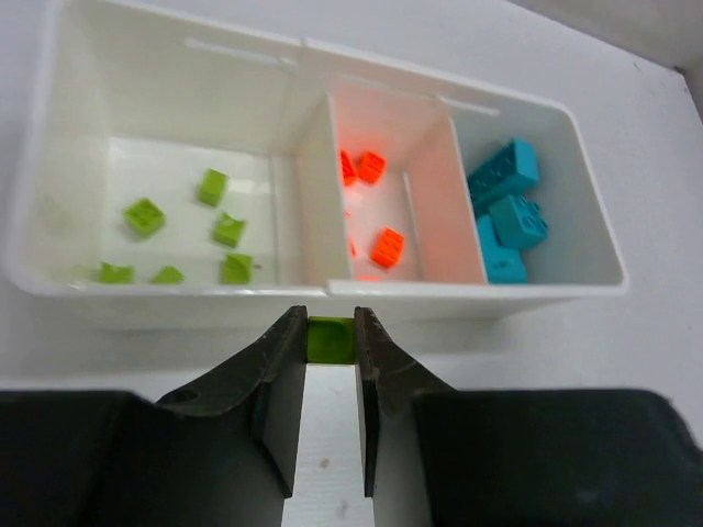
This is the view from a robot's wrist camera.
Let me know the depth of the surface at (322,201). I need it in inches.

10.2

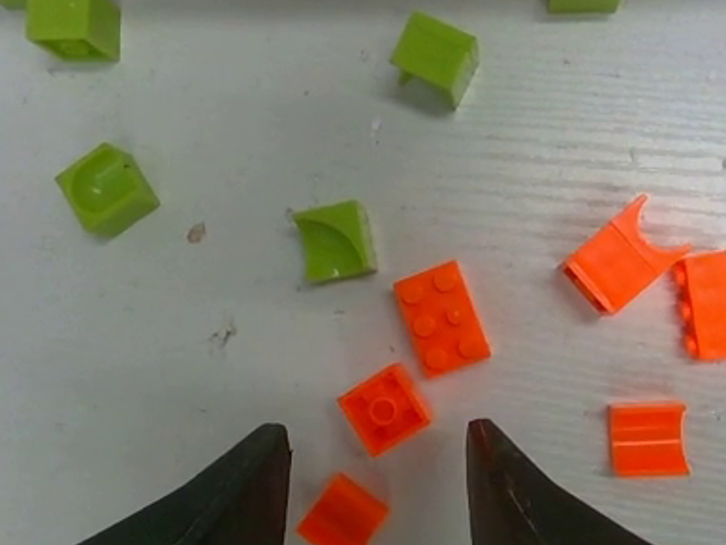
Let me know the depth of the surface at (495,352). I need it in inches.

6.9

